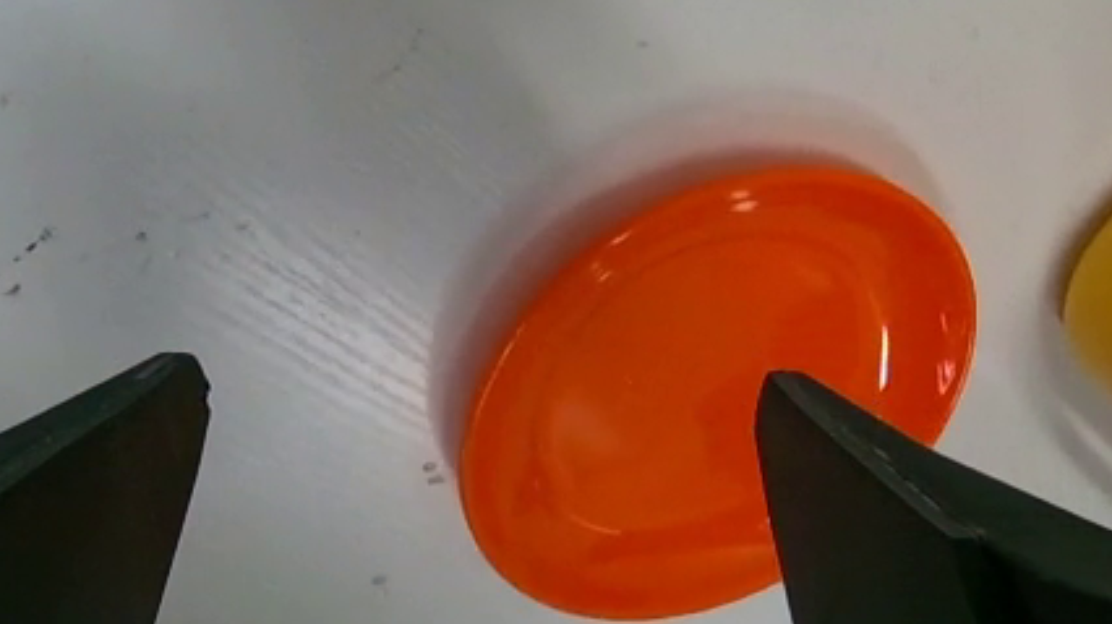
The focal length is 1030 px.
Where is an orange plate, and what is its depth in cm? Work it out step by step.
Position in the image: (606, 466)
Opposite edges: (501, 573), (914, 201)
Size in the image = √((914 − 501)² + (573 − 201)²) = 556 px
Actual size ≈ 14.6 cm
Distance from the camera = focal length × actual size ÷ size in the image = 1030 × 14.6 ÷ 556 = 27.0 cm
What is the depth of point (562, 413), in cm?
26.8
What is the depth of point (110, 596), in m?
0.118
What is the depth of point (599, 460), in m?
0.283
